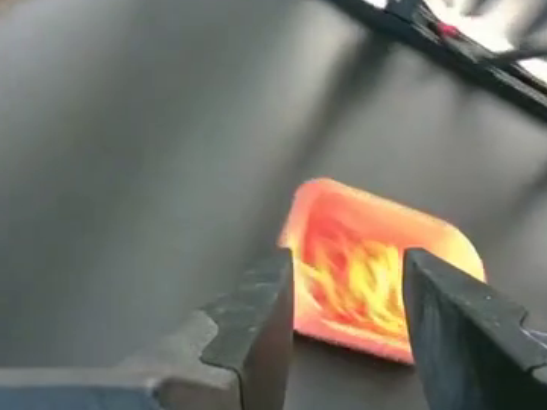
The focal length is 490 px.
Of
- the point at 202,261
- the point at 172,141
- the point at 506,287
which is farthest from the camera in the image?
the point at 506,287

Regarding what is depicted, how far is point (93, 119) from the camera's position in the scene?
393mm

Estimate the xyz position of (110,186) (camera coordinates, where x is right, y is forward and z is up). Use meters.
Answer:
(-0.118, 0.366, 0.014)

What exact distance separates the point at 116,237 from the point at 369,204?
0.185 metres

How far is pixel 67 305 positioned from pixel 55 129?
14.0 cm

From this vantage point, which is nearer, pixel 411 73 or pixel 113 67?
pixel 113 67

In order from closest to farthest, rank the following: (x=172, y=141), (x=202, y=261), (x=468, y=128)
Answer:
1. (x=202, y=261)
2. (x=172, y=141)
3. (x=468, y=128)

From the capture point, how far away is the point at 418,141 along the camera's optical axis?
53.7 cm

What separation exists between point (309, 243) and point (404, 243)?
0.083 metres

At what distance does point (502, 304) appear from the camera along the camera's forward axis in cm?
7.6

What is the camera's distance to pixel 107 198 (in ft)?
1.179

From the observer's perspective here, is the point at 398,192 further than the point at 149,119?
Yes

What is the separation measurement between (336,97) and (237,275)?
0.828 feet

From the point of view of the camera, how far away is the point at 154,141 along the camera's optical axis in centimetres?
40.3

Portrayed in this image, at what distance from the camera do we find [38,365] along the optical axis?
28.6 centimetres

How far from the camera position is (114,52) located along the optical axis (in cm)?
44.2

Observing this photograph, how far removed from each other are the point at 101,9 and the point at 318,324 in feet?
1.162

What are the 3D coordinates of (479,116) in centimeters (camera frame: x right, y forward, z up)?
(26.7, 61.7, 11.5)

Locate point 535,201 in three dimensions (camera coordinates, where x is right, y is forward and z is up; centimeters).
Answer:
(30.7, 55.6, 0.4)

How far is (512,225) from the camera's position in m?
0.515

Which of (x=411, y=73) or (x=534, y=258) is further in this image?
(x=411, y=73)

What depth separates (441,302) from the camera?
81 millimetres
